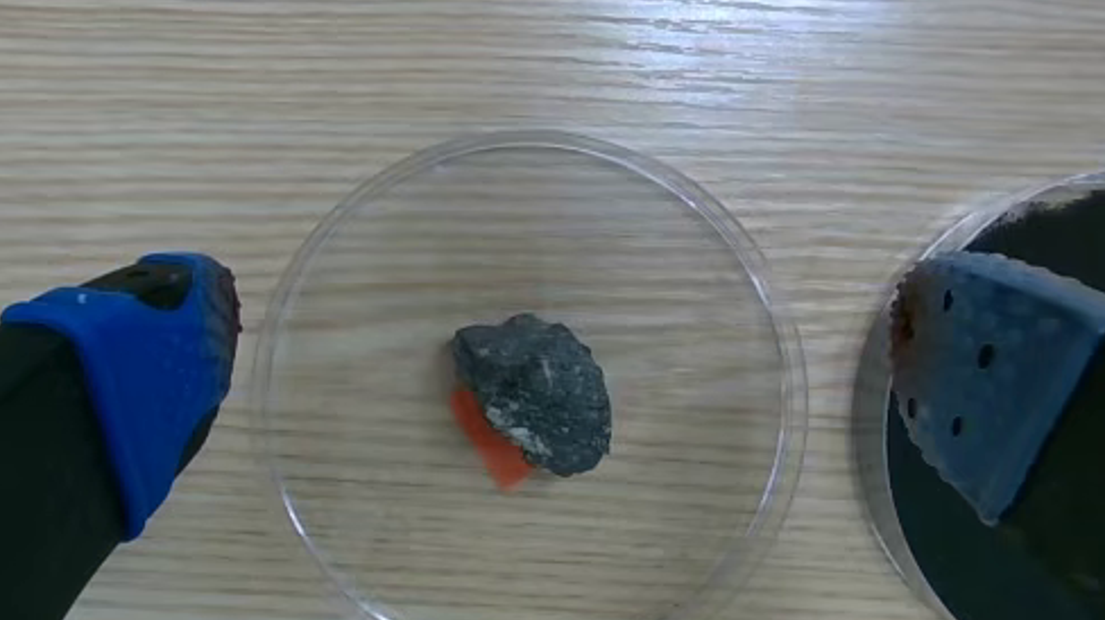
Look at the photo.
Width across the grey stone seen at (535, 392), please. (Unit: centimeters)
2.0 cm.
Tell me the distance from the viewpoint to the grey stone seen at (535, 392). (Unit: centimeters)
14.2 cm.
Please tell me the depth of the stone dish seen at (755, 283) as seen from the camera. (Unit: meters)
0.155 m.
